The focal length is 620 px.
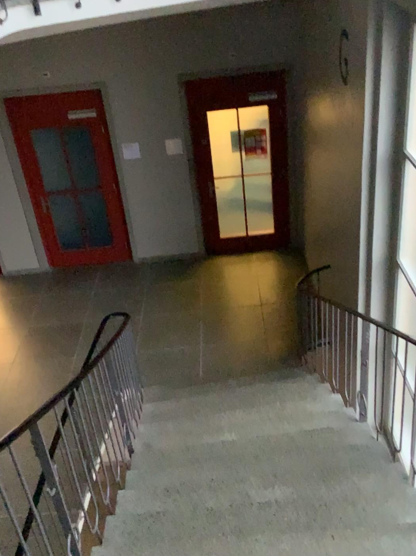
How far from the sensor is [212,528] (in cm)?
302

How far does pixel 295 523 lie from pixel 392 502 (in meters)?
0.54

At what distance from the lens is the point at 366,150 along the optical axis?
4.44 metres

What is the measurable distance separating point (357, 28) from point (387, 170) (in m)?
0.97

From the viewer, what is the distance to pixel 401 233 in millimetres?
4370

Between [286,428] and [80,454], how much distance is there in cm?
180

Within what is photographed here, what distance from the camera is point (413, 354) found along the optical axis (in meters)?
3.35

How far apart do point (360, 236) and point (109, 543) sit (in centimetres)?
283

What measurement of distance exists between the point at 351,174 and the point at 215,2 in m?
1.64

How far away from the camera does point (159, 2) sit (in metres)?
4.51

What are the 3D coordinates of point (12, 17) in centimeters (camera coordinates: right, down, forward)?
(-129, -171, 407)

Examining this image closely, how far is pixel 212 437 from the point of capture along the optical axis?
434cm

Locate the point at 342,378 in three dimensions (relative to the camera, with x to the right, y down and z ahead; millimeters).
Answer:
(1038, 769, 4825)

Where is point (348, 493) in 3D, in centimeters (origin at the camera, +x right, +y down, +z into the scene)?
(73, 112, 328)

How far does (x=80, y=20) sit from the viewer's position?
440 cm

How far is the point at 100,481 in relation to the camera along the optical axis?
3070 mm

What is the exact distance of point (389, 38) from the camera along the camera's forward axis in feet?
12.9
